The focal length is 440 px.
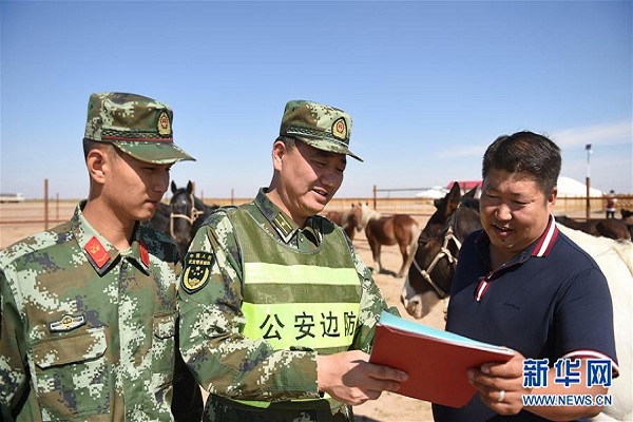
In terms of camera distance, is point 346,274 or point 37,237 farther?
point 346,274

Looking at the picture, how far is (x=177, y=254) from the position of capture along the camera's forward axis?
1996 mm

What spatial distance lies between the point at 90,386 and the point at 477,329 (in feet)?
4.87

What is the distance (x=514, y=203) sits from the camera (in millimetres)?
1705

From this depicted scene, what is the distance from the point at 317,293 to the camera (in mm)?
1764

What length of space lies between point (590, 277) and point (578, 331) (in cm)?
21

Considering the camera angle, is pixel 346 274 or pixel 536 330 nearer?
pixel 536 330

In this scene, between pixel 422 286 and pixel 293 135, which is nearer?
pixel 293 135

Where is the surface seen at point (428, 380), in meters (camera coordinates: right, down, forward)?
(0.35, 0.52, 1.34)

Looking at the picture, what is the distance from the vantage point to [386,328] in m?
1.10

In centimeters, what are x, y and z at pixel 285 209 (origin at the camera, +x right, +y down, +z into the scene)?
(-14, -1, 192)

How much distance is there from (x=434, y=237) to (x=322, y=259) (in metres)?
2.38

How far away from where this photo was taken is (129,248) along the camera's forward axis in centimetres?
179

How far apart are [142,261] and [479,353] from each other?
4.25 feet

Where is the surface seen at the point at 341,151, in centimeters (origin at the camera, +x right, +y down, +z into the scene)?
(10, -24, 178)

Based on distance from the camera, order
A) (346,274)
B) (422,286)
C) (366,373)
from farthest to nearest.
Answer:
(422,286) > (346,274) > (366,373)

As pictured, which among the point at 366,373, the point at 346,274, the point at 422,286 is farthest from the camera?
the point at 422,286

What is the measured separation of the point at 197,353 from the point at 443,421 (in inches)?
47.0

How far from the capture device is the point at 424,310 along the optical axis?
13.6ft

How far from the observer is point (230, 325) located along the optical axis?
1511 millimetres

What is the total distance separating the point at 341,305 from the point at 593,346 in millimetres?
896

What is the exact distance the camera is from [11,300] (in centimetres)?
148

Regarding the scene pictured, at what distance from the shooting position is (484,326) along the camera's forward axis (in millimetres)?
1769
